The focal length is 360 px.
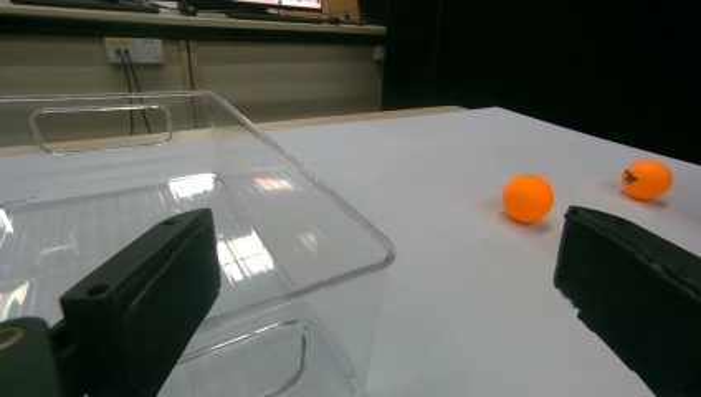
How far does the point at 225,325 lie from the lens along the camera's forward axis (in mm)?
92

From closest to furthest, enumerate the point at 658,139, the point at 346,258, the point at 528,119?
1. the point at 346,258
2. the point at 528,119
3. the point at 658,139

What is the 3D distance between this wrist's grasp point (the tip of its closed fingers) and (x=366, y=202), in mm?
201

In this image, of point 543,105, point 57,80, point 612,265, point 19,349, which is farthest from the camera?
point 57,80

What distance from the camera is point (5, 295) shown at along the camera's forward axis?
189 millimetres

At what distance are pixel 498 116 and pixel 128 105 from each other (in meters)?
0.568

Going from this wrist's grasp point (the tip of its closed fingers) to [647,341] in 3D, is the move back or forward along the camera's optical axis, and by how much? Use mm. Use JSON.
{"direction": "back", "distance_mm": 51}

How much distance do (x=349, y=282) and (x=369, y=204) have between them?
20.3cm

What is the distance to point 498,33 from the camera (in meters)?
1.152

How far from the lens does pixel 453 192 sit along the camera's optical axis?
1.138ft

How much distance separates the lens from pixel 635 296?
0.210ft

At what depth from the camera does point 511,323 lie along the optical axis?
0.665 ft

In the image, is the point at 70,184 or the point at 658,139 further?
the point at 658,139

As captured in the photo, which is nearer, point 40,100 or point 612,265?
point 612,265

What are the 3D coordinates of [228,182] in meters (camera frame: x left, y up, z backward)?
(0.102, 0.013, -0.300)

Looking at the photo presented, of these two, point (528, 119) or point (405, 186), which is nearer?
point (405, 186)

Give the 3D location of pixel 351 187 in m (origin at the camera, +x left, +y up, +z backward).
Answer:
(0.000, 0.010, -0.338)

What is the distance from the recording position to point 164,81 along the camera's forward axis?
134.0cm

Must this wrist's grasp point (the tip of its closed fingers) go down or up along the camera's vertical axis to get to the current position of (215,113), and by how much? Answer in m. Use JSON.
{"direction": "up", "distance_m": 0.076}

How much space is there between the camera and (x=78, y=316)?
0.052 metres

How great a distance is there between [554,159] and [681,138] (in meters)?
0.515

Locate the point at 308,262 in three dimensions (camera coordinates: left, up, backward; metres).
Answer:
(0.022, -0.033, -0.185)

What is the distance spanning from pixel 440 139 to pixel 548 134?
0.665 ft

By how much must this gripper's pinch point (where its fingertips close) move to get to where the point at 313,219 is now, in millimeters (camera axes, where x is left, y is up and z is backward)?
(27, -2, -57)

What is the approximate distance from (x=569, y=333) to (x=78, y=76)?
1.505m

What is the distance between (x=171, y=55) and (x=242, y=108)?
1.100 ft

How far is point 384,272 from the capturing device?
4.66 inches
